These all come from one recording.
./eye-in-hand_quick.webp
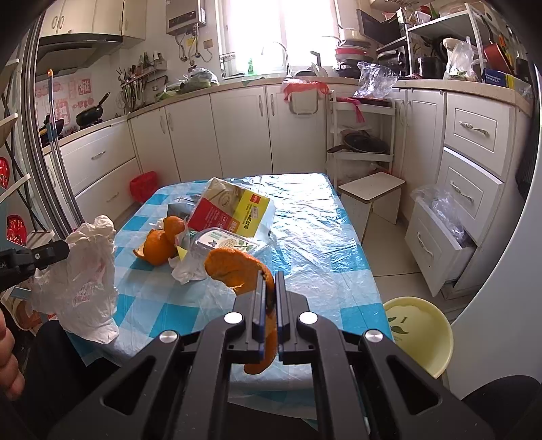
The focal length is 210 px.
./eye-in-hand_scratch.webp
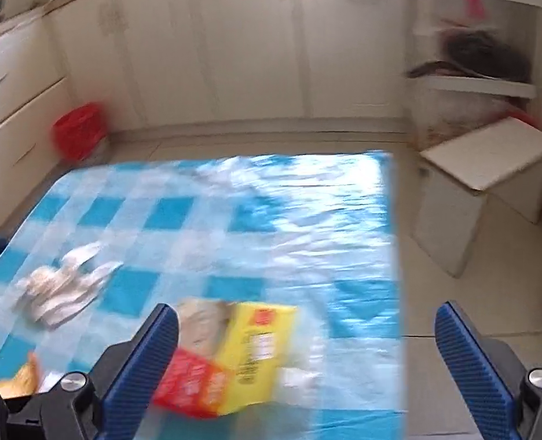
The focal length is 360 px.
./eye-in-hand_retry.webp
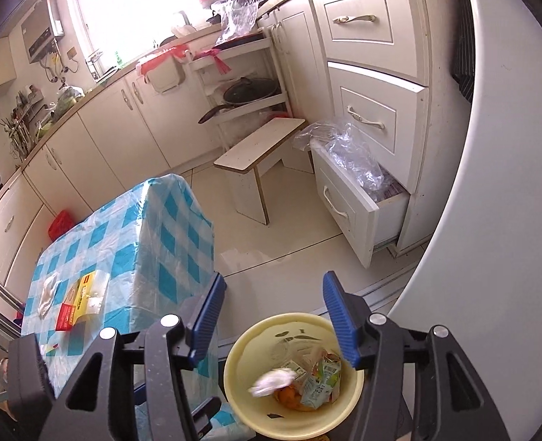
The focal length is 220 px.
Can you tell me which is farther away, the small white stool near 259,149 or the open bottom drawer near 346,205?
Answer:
small white stool
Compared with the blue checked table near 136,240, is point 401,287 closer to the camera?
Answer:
no
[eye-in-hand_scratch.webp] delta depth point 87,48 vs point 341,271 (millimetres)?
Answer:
977
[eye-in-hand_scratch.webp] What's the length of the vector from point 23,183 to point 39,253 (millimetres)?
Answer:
1163
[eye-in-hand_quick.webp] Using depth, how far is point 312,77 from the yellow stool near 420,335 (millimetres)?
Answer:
1351
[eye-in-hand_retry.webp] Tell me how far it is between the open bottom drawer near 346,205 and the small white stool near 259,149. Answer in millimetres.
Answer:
370
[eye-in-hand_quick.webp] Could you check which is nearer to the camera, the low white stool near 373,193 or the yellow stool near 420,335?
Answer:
yellow stool
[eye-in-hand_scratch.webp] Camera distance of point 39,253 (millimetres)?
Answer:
393
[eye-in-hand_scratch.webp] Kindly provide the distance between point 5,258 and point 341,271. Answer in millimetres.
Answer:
441
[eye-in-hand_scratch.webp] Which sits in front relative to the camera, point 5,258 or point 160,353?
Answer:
point 160,353
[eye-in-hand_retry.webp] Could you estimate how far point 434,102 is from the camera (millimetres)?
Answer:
243
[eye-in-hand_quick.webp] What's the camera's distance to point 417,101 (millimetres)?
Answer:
640
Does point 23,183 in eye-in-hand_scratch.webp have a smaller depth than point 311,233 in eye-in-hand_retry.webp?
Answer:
no
